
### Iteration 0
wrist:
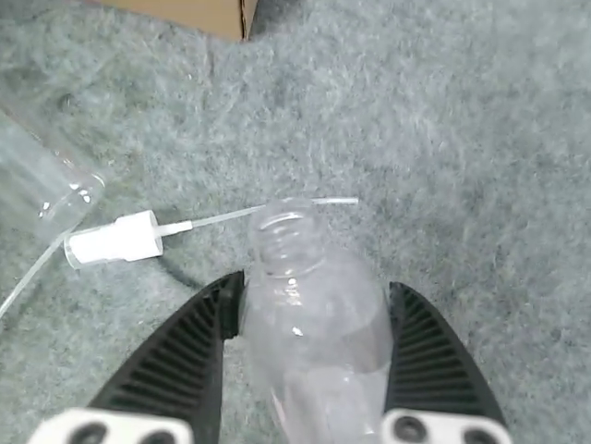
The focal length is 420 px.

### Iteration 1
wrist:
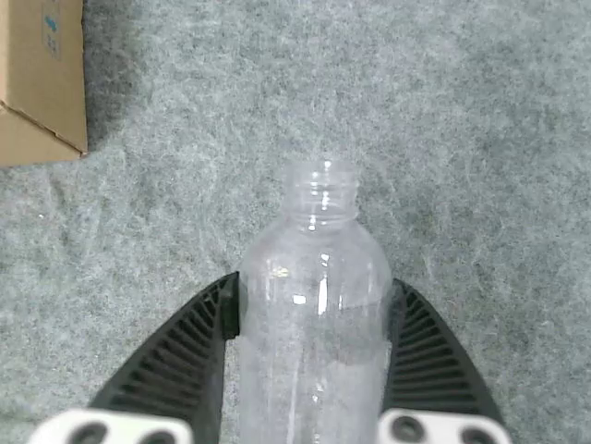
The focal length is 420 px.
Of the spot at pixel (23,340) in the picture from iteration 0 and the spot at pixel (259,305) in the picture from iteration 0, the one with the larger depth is the spot at pixel (23,340) in the picture from iteration 0.
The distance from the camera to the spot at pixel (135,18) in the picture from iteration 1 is 198 mm.
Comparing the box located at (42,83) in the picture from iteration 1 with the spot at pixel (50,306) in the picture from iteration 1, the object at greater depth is the spot at pixel (50,306) in the picture from iteration 1.
